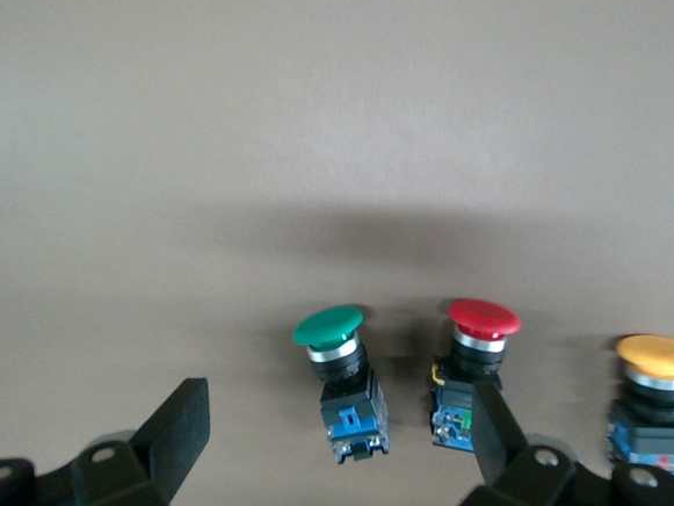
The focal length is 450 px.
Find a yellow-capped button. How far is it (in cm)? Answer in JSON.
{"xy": [661, 358], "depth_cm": 23.4}
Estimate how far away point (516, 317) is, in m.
0.262
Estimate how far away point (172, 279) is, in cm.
27.2
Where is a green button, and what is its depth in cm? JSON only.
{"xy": [323, 331], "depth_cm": 23.6}
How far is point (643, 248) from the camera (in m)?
0.253
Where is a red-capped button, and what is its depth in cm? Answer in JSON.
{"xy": [488, 320], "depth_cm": 23.7}
